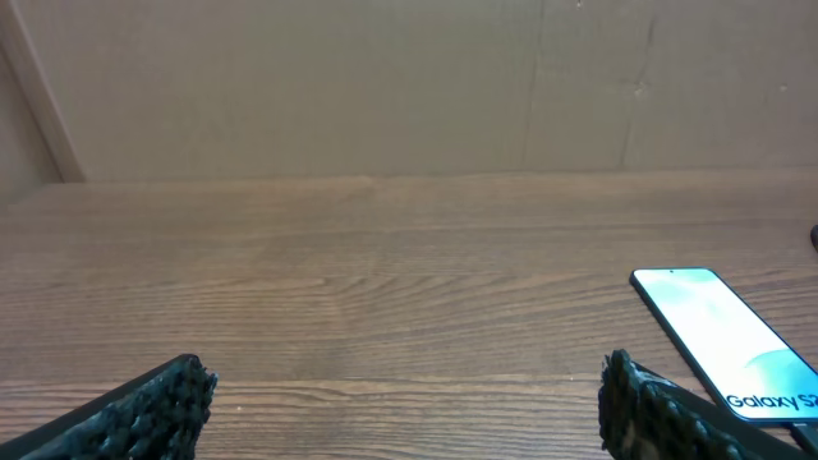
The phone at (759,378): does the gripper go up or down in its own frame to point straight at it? Down.
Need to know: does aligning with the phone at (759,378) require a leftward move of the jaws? No.
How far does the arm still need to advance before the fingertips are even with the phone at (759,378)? 0.137 m.
